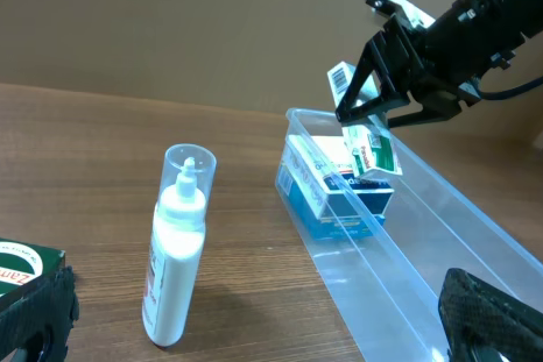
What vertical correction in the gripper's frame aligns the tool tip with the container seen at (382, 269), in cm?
Move the gripper 12 cm down.
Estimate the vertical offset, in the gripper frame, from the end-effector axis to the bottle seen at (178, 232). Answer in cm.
Move 6 cm down.
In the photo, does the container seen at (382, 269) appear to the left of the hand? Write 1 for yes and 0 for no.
0
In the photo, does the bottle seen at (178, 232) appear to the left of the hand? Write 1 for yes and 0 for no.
1
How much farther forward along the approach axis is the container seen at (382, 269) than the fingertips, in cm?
14 cm ahead.
